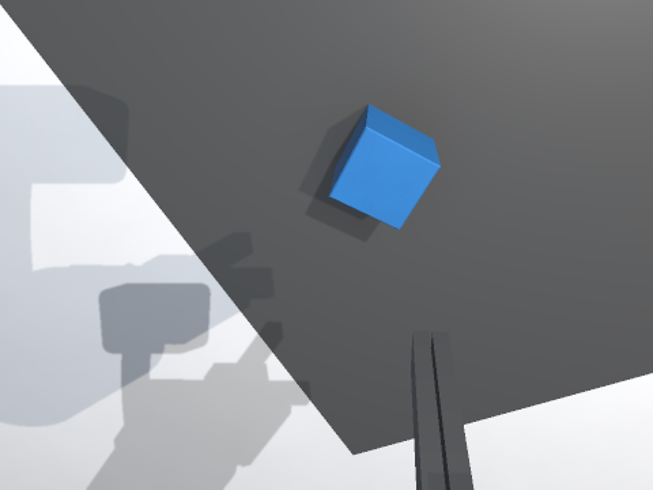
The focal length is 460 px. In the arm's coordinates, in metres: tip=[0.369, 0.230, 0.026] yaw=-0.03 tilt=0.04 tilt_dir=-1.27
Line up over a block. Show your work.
Block: pixel (384, 168)
Spot straight below the gripper: (408, 166)
Gap right in the picture ≈ -0.011 m
Gap up in the picture ≈ -0.001 m
Picture right, in the arm's axes = (cos(yaw), sin(yaw)) = (cos(-0.03), sin(-0.03)) = (1.000, -0.030)
Picture up, in the arm's axes = (-sin(yaw), cos(yaw)) = (0.030, 1.000)
Move = gap right × picture right + gap up × picture up = -0.011 × (1.000, -0.030) + (-0.001) × (0.030, 1.000) = (-0.011, -0.001) m
New position = tip + move = (0.369, 0.230) + (-0.011, -0.001) = (0.358, 0.229) m
Length of the move = √((-0.011)² + (-0.001)²) = 0.011 m
Already lined up (within 0.02 m)? 0.011 < 0.02, so yes
